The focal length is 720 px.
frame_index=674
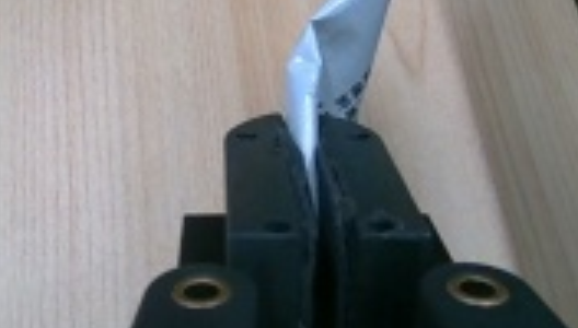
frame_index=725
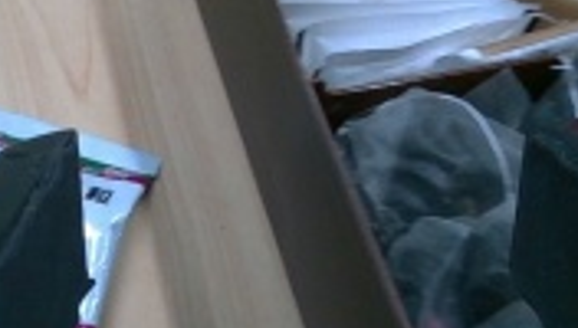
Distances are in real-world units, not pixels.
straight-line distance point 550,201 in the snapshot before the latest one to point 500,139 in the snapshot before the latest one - 0.017 metres
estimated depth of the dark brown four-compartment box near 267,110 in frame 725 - 0.187 metres
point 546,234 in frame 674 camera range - 0.158 metres
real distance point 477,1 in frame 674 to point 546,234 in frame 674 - 0.062 metres
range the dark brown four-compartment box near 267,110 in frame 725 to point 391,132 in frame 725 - 0.038 metres
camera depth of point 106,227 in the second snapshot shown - 0.187 metres
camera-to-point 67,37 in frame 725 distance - 0.226 metres
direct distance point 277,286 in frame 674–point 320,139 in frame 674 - 0.030 metres
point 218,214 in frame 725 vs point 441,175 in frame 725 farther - Point 218,214 in frame 725
